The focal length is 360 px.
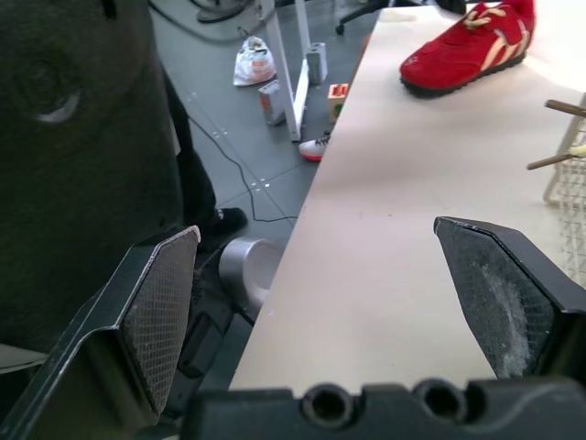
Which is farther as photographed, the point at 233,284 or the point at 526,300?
the point at 233,284

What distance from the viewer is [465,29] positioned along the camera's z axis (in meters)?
0.400

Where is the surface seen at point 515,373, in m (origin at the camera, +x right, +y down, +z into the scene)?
(0.044, 0.030, 0.068)

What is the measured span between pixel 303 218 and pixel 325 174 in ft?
0.191

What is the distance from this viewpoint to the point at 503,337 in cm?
7.3

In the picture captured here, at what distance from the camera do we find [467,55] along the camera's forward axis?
0.383 meters

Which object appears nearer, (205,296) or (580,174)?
(580,174)

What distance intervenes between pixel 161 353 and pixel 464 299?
73 mm

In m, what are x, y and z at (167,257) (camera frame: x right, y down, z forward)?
(-0.028, 0.009, 0.082)

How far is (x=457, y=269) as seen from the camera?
9.2 centimetres

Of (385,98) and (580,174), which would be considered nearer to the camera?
(580,174)

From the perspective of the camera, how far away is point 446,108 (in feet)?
1.295

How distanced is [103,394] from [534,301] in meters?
0.078

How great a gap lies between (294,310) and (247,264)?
0.137 m

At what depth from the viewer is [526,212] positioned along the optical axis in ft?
0.935

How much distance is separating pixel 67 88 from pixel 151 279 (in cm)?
16.8

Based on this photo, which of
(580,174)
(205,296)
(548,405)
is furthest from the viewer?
(205,296)

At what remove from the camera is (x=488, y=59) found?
1.260 ft

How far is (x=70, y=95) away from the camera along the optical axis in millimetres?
192

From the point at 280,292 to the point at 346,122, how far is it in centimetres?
22.7

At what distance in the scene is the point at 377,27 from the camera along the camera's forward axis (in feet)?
1.837

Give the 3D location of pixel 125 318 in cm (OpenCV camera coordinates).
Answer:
(-2.9, 1.8, 6.2)

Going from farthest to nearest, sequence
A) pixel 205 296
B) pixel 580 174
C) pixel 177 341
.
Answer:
pixel 205 296 > pixel 580 174 > pixel 177 341
